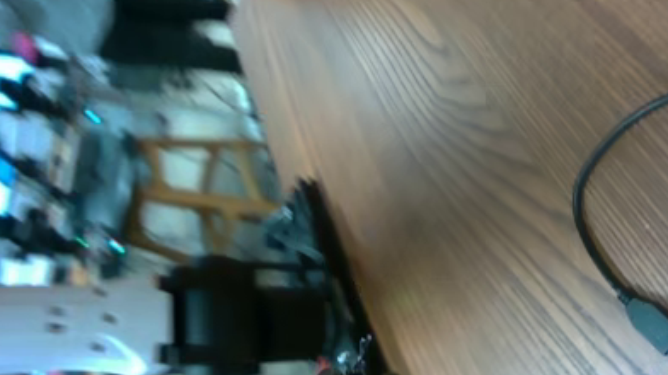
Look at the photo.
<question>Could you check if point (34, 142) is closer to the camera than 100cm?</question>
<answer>No</answer>
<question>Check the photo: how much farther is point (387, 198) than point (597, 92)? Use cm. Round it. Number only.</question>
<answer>16</answer>
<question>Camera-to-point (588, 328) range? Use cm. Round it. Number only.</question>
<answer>29</answer>
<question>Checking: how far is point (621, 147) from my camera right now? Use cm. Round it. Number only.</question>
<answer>29</answer>
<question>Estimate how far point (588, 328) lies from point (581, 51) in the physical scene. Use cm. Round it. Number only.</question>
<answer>16</answer>
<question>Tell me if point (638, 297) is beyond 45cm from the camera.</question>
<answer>No</answer>
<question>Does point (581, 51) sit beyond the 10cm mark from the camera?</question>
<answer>Yes</answer>
